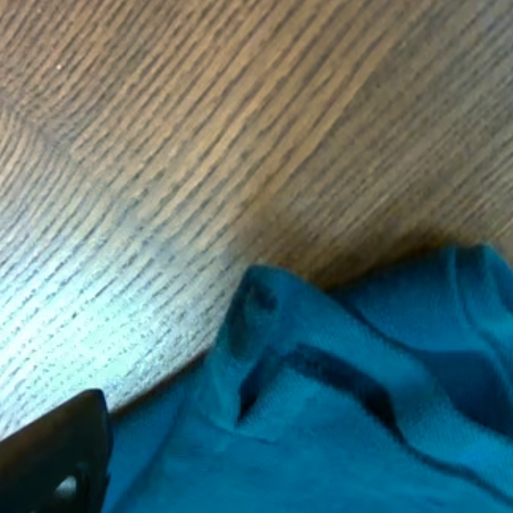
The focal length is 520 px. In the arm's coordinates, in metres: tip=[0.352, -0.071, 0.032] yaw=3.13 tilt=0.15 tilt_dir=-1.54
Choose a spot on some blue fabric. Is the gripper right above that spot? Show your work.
Blue fabric: at (341, 412)
Going straight down, the gripper lands at: (325, 344)
Error right in the image: about 0.004 m
Error up in the image: about -0.018 m
Image right, in the arm's axes = (cos(yaw), sin(yaw)) = (cos(3.13), sin(3.13)) = (-1.000, 0.012)
Image up, in the arm's axes = (-sin(yaw), cos(yaw)) = (-0.012, -1.000)
Move = error right * image right + error up * image up = 0.004 * (-1.000, 0.012) + (-0.018) * (-0.012, -1.000) = (-0.004, 0.018) m
Target = tip + move = (0.352, -0.071) + (-0.004, 0.018) = (0.348, -0.053) m
Length of the move = sqrt((-0.004)^2 + 0.018^2) = 0.018 m
Lined up (within 0.02 m)? 0.018 < 0.02, so yes
